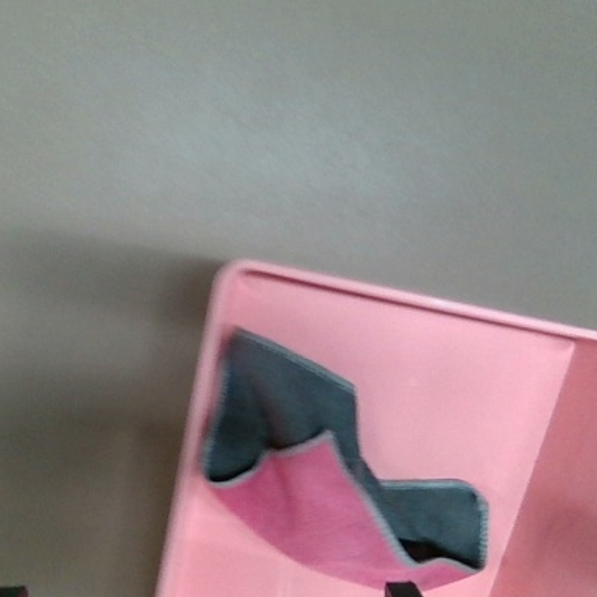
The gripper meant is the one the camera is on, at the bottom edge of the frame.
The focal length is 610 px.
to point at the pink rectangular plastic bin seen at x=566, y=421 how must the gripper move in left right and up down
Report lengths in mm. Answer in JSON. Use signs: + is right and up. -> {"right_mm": 216, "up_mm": 3}
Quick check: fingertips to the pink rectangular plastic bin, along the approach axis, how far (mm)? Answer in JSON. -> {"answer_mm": 222}
